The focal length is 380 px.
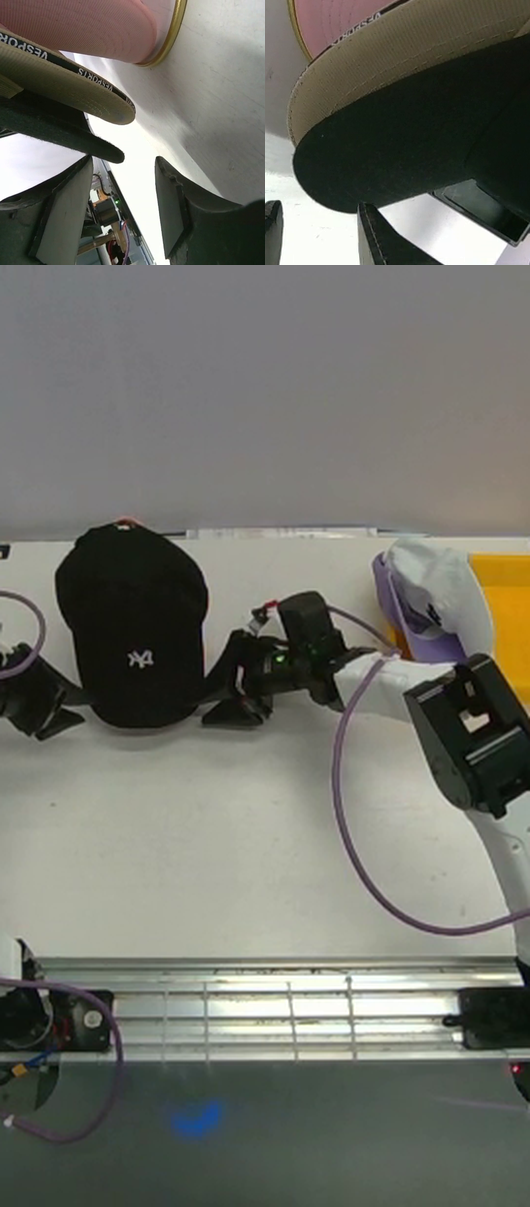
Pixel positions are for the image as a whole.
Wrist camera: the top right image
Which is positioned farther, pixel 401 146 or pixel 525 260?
pixel 525 260

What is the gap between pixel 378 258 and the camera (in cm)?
8.8

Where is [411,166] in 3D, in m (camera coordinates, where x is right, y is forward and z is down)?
(0.005, 0.150, 0.013)

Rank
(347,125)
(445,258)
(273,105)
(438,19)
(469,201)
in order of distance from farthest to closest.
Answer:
(445,258)
(469,201)
(273,105)
(347,125)
(438,19)

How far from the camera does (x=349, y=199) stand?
0.181m

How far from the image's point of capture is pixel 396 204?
14.76 inches

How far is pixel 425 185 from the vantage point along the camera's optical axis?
0.542ft

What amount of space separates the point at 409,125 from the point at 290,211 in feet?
0.519

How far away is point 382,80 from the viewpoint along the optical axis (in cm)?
13.0

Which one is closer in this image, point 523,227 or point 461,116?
point 461,116

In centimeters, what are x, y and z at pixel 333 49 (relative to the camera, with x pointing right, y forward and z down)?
(-2.2, 13.3, -2.9)

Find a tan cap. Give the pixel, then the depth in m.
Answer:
(447, 29), 0.116 m

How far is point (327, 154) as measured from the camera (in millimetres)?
154

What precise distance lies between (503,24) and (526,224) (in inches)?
8.46

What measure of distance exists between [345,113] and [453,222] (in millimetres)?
424

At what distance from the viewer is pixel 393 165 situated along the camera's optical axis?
151mm

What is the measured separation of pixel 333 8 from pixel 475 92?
0.122 metres

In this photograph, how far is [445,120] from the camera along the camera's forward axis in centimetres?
12.9
